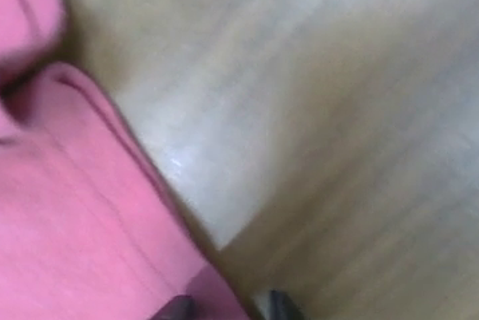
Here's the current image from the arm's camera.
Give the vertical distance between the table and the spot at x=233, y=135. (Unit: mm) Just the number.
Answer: 0
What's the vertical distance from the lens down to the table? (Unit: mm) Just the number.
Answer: 127
